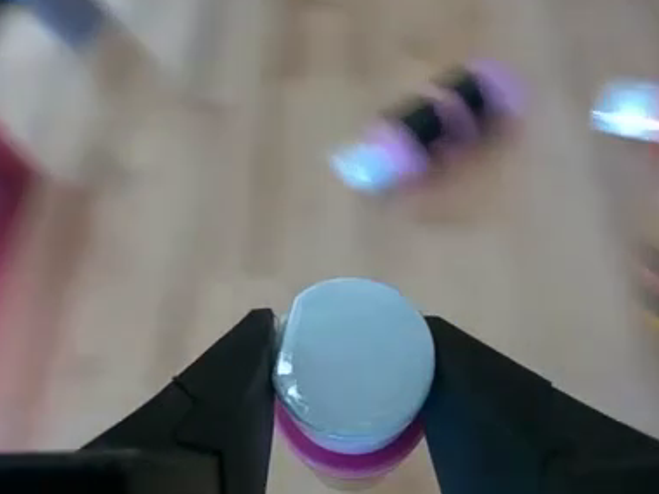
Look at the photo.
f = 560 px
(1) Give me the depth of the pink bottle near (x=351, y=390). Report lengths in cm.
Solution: Maybe 8.9 centimeters.
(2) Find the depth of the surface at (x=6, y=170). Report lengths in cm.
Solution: Looks like 42.9 centimeters.
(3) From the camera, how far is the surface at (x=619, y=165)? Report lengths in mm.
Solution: Approximately 286 millimeters.
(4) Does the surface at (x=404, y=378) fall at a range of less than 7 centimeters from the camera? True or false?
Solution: False
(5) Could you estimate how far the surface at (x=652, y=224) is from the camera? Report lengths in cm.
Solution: 26.7 centimeters, roughly.
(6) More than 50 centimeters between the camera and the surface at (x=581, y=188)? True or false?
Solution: False
